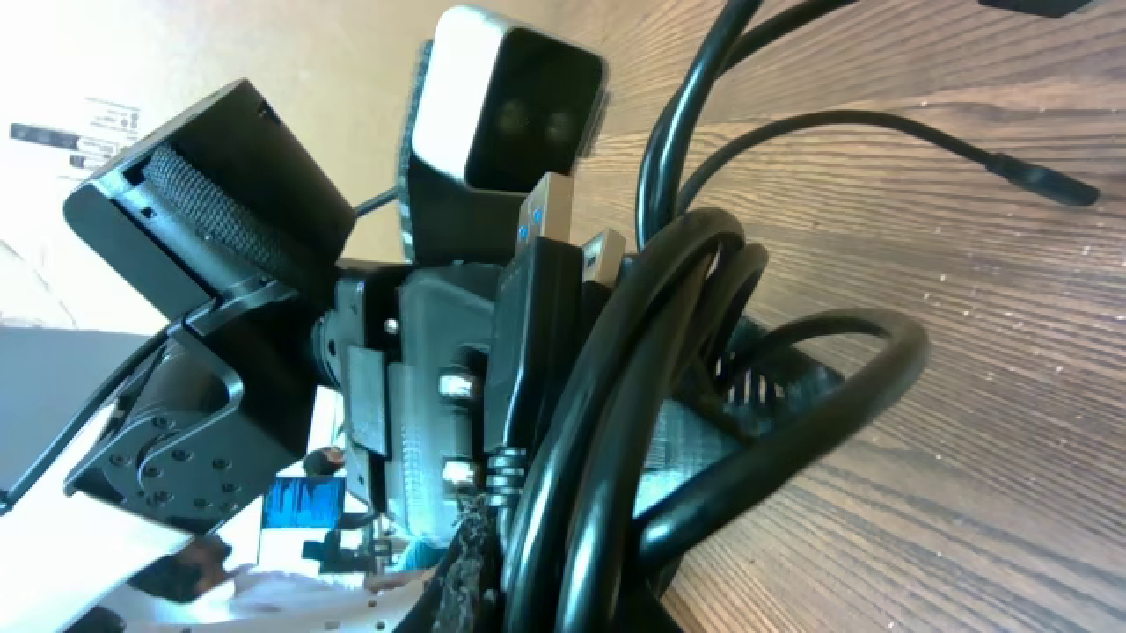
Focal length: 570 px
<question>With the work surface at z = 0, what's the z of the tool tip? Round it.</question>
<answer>I'd estimate 21 centimeters.</answer>
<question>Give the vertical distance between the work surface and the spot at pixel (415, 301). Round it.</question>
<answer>Its height is 24 centimeters.</answer>
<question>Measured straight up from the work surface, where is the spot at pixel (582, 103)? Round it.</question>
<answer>Its height is 19 centimeters.</answer>
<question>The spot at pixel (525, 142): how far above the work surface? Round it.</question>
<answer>Its height is 21 centimeters.</answer>
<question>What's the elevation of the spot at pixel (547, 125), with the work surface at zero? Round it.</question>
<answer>Its height is 20 centimeters.</answer>
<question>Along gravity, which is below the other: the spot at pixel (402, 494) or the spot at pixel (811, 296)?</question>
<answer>It's the spot at pixel (811, 296).</answer>
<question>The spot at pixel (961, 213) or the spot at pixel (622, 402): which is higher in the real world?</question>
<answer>The spot at pixel (622, 402) is higher.</answer>
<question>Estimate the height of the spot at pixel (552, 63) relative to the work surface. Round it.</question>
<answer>Its height is 21 centimeters.</answer>
